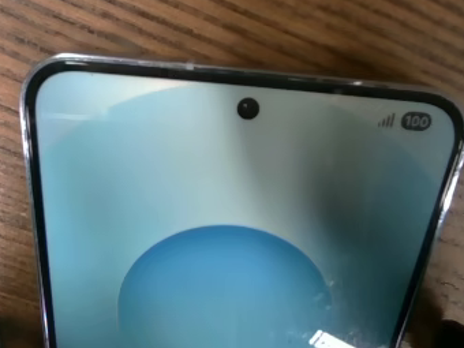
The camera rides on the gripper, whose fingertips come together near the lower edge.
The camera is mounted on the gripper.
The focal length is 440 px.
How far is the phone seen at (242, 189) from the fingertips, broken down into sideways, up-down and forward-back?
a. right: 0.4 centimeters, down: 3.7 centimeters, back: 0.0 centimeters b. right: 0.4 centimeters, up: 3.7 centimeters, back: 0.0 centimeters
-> b
